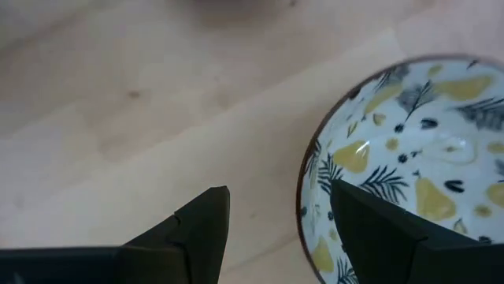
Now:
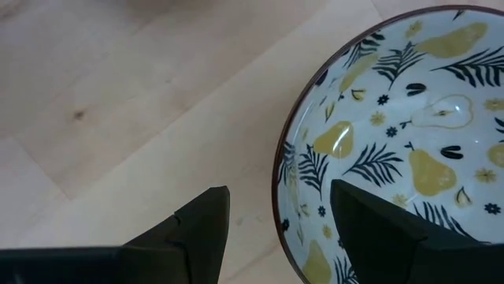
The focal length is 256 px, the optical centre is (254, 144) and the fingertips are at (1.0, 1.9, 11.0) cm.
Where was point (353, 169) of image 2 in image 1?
[364, 185]
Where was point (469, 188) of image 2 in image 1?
[467, 220]
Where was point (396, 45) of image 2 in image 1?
[418, 81]
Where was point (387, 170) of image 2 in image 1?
[393, 192]
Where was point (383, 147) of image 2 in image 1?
[393, 170]
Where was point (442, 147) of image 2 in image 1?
[446, 179]
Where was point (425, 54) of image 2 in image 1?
[441, 94]
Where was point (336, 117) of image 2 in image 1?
[356, 136]
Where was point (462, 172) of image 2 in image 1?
[462, 205]
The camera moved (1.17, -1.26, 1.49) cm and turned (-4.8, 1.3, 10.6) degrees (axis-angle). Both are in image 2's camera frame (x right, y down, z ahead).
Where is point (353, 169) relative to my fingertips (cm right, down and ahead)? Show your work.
Match in image 1: (364, 185)
Lens distortion: small
Corrected for the turn = (364, 185) rotated by (4.8, -1.3, -10.6) degrees = (360, 143)
Parallax in y = 143 - 169 = -26 px
Pixels from centre = 143 - 144 = -1 px
Depth = (focal length × move down - pixels from centre × move ahead) / parallax = (256 × (-1.26) - (-1) × 1.49) / (-26) = (-322.56 - (-1.49)) / (-26) = -321.07 / (-26) = 12.3 cm
Right of the camera = (x - centre x) × depth / focal length = (353 - 254) × 12.3 / 256 = 4.8 cm
Down from the camera = (y - centre y) × depth / focal length = (169 - 144) × 12.3 / 256 = 1.2 cm
Offset = (right, down, depth) - fingertips = (4.8, 1.2, 12.3) - (1.0, 1.9, 11.0) = (3.8, -0.7, 1.3) cm
Between the fingers? no
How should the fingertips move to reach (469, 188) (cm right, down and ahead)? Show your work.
Match in image 1: (467, 220)
Lens distortion: small
Corrected for the turn = (467, 220) rotated by (4.8, -1.3, -10.6) degrees = (462, 158)
Parallax in y = 158 - 188 = -30 px
Pixels from centre = 158 - 144 = 14 px
Depth = (focal length × move down - pixels from centre × move ahead) / parallax = (256 × (-1.26) - 14 × 1.49) / (-30) = (-322.56 - 20.86) / (-30) = -343.42 / (-30) = 11.4 cm
Right of the camera = (x - centre x) × depth / focal length = (469 - 254) × 11.4 / 256 = 9.6 cm
Down from the camera = (y - centre y) × depth / focal length = (188 - 144) × 11.4 / 256 = 2.0 cm
Offset = (right, down, depth) - fingertips = (9.6, 2.0, 11.4) - (1.0, 1.9, 11.0) = (8.6, 0.1, 0.4) cm
Between the fingers? no
